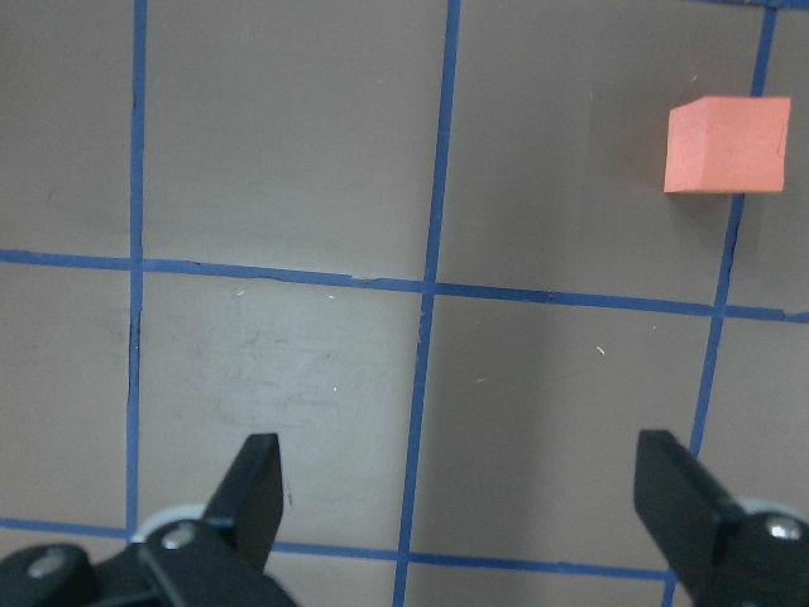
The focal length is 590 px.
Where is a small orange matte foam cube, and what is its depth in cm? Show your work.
Position in the image: (726, 139)
Endpoints: (726, 191), (728, 98)
Apparent size = sqrt((728 - 726)**2 + (191 - 98)**2) = 93 px
Real size ~ 6.3 cm
Distance from the camera = focal length * real size / apparent size = 590 * 6.3 / 93 = 40.0 cm
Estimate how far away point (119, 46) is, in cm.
45.6
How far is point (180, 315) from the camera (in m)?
0.49
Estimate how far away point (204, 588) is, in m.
0.08
